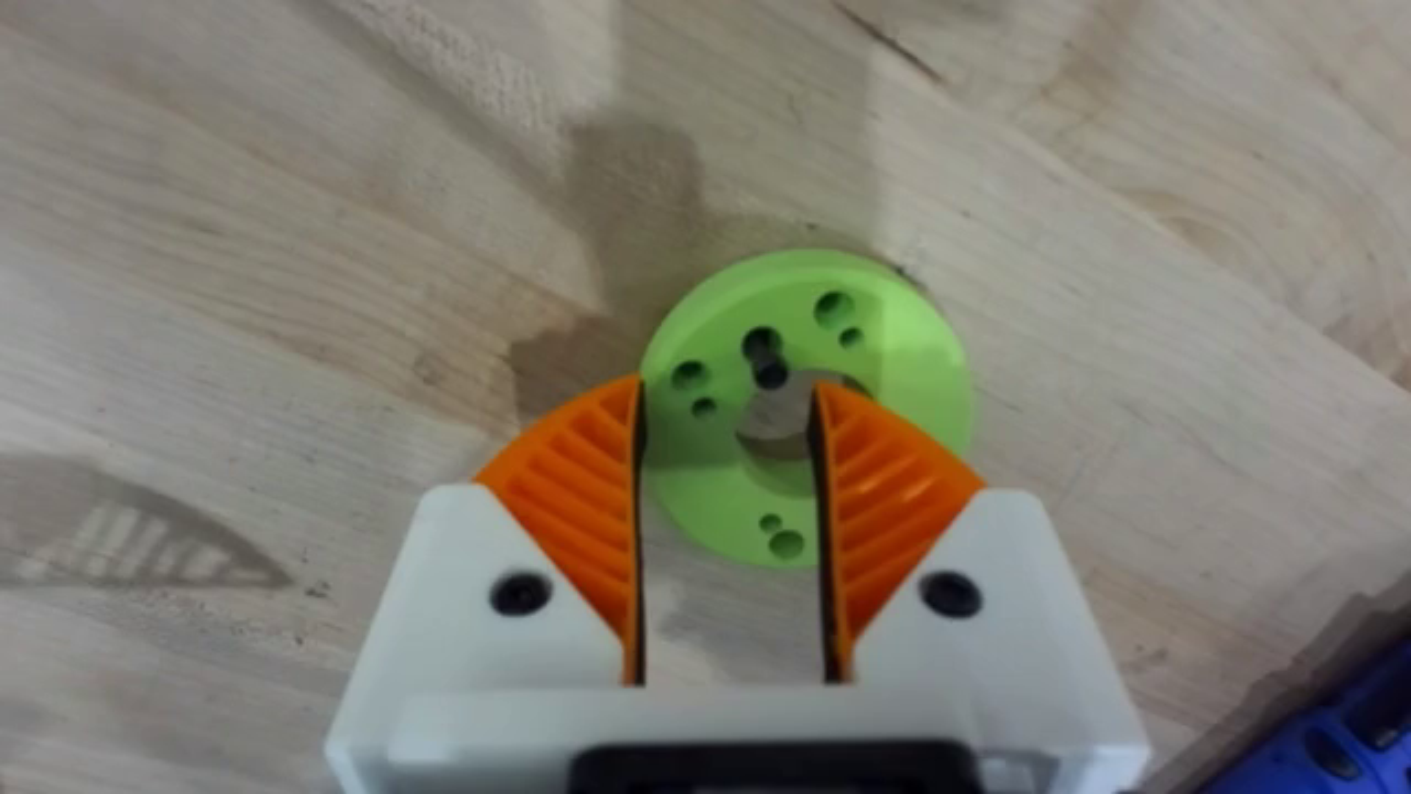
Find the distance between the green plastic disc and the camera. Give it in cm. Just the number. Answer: 17.9
